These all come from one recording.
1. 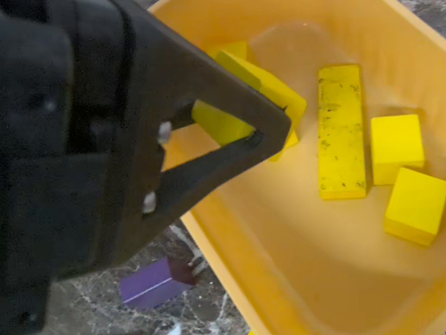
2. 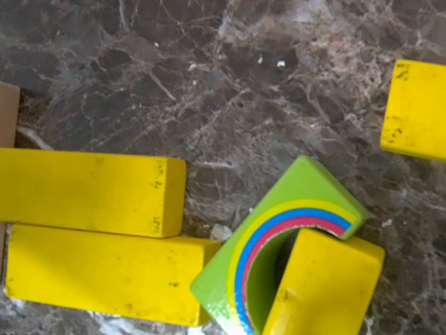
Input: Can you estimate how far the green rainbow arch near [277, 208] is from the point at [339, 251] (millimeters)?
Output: It comes to 24 millimetres.
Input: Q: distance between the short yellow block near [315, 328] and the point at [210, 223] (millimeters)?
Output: The distance is about 64 millimetres.
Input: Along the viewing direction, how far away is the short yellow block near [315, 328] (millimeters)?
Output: It's 112 millimetres away.
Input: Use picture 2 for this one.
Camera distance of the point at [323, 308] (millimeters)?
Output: The depth is 112 millimetres.
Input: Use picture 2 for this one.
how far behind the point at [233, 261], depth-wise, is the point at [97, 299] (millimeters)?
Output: Approximately 39 millimetres.
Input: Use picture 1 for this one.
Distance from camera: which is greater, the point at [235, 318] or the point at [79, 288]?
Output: The farther one is the point at [79, 288].
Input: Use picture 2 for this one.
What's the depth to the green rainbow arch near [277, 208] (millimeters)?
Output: That's 120 millimetres.
